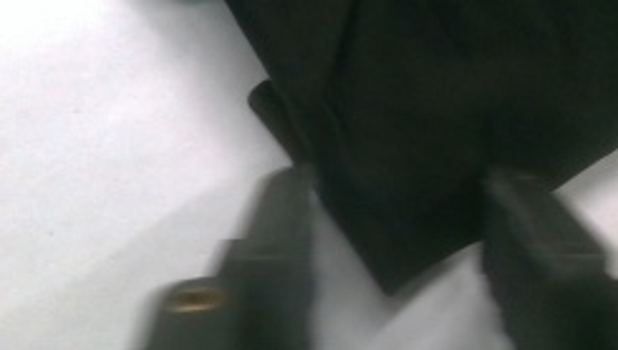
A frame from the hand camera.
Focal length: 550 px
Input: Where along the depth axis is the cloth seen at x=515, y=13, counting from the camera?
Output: approximately 3.7 inches
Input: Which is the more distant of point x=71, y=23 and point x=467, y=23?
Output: point x=71, y=23
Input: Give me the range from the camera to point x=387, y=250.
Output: approximately 3.7 inches
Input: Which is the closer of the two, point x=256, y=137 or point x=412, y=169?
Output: point x=412, y=169
